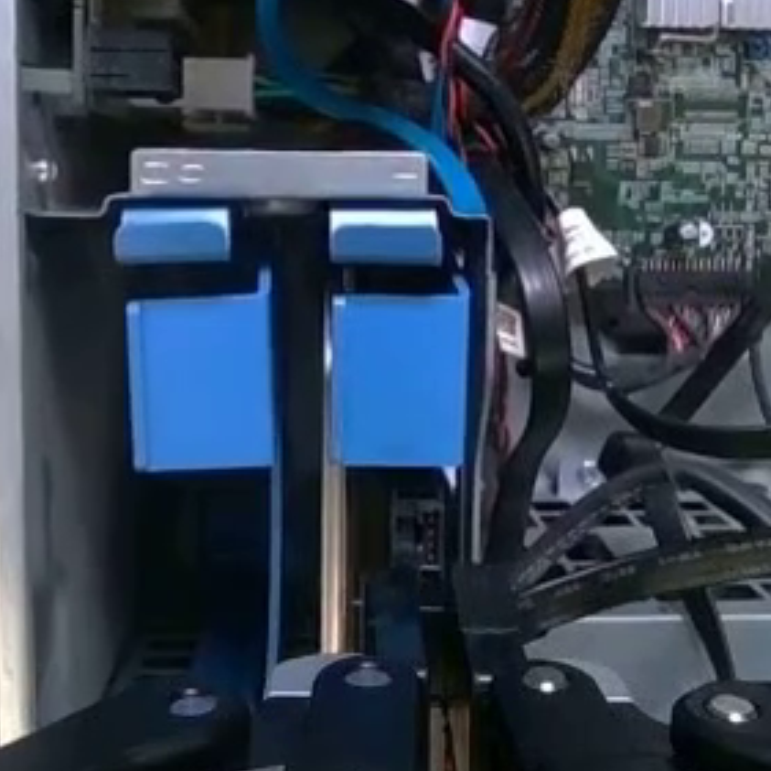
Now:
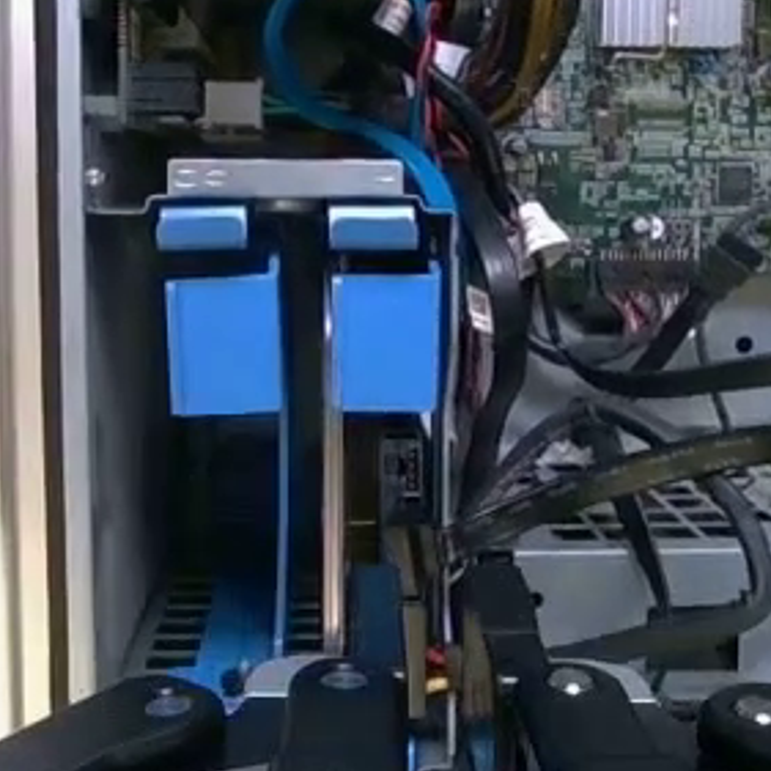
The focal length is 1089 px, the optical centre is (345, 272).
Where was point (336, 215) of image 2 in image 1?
[339, 220]
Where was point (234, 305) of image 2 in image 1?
[214, 331]
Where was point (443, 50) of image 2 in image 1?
[468, 26]
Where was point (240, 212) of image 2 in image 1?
[222, 216]
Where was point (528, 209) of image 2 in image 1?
[570, 217]
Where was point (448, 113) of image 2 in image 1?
[476, 99]
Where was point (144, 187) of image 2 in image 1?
[103, 184]
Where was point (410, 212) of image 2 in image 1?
[432, 217]
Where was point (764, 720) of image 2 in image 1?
on the gripper
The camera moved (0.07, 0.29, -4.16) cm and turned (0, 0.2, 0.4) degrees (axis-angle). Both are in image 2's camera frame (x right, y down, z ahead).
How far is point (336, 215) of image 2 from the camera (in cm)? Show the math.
Same point in image 1: (339, 220)
Lens distortion: small
Corrected for the turn = (339, 220) rotated by (0, -0.2, -0.4) degrees = (335, 220)
Shift in y = 220 - 215 = 5 px, too small to triangulate
Depth by eye ~ 20.1 cm
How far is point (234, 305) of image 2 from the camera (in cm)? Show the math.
Same point in image 1: (214, 331)
Lens distortion: small
Corrected for the turn = (214, 331) rotated by (0, -0.2, -0.4) degrees = (211, 332)
Shift in y = 332 - 305 = 27 px
Pixels from centre = 332 - 272 = 60 px
Depth = (focal length * move down - pixels from centre * move ahead) / shift = (1089 * 0.29 - 60 * (-4.16)) / 27 = (315.81 - (-249.6)) / 27 = 565.41 / 27 = 20.9 cm
